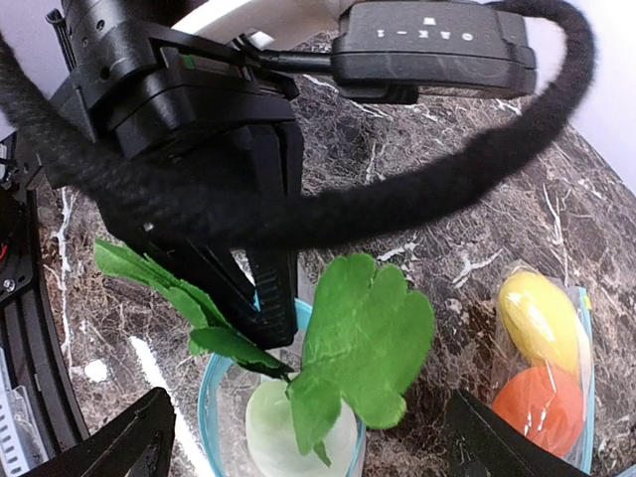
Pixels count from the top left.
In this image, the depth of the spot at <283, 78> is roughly 0.128 m.
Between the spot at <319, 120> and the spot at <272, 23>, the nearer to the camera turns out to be the spot at <272, 23>.
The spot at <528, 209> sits 0.319 m from the camera.
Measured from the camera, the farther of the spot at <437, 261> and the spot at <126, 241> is the spot at <437, 261>.
